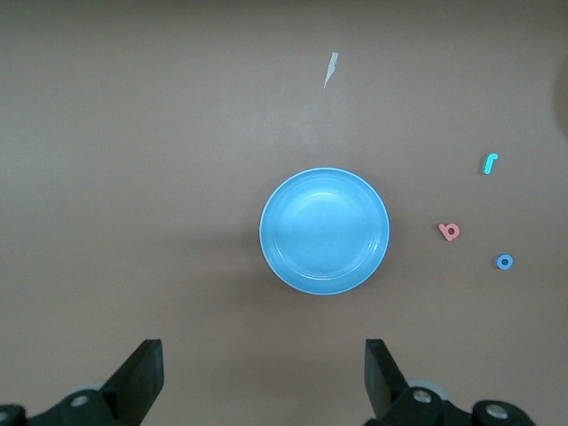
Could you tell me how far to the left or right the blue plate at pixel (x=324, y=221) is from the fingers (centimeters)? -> 6.9 centimeters to the right.
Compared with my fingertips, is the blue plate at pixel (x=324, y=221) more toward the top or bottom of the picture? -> Top.
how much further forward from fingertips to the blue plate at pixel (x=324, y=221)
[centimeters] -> 38.2 centimeters.
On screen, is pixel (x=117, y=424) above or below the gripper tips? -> Below.
